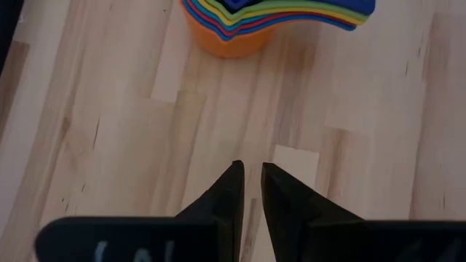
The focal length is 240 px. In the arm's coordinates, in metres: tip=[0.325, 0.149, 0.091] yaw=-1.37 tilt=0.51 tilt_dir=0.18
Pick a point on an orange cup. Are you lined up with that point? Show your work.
Orange cup: pixel (245, 44)
Where the gripper would land: (245, 172)
Error right in the image ≈ -0.001 m
Error up in the image ≈ 0.103 m
Image right, in the arm's axes = (cos(yaw), sin(yaw)) = (cos(-1.37), sin(-1.37)) = (0.199, -0.980)
Image up, in the arm's axes = (-sin(yaw), cos(yaw)) = (0.980, 0.199)
Move = error right × image right + error up × image up = -0.001 × (0.199, -0.980) + 0.103 × (0.980, 0.199) = (0.101, 0.021) m
Target = tip + move = (0.325, 0.149) + (0.101, 0.021) = (0.426, 0.170) m
Distance to move = √(0.101² + 0.021²) = 0.103 m
Lined up (within 0.02 m)? 0.103 ≥ 0.02, so no
